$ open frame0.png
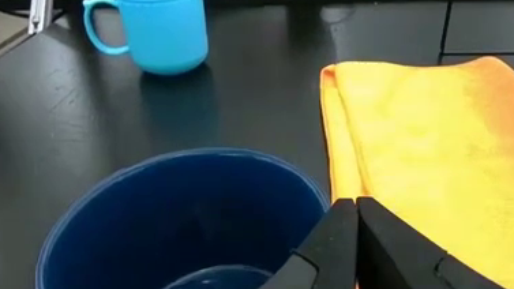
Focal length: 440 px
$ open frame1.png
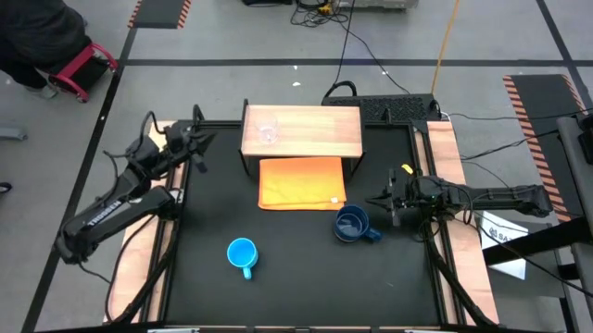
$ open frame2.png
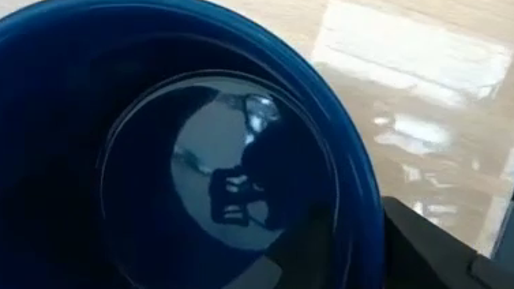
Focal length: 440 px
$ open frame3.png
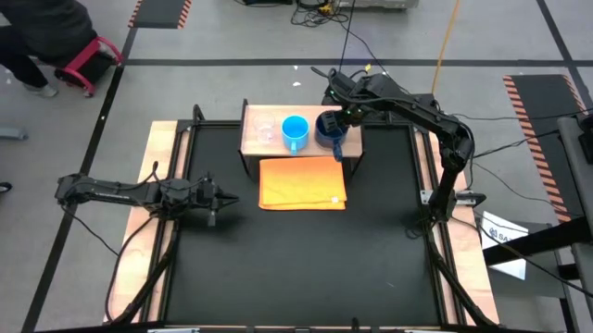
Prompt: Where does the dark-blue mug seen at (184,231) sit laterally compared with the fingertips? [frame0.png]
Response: 8 cm left, approximately.

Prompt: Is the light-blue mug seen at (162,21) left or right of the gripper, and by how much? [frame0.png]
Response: About 16 cm left.

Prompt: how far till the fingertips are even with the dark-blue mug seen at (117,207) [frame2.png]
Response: 3 cm forward.

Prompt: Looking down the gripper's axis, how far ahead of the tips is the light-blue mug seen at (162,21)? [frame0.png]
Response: 35 cm from the fingertips.

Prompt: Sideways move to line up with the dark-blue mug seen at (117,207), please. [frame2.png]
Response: For the dark-blue mug seen at (117,207): 7 cm left.

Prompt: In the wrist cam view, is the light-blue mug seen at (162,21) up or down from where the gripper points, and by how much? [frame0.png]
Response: Moving 1 cm up aligns it.

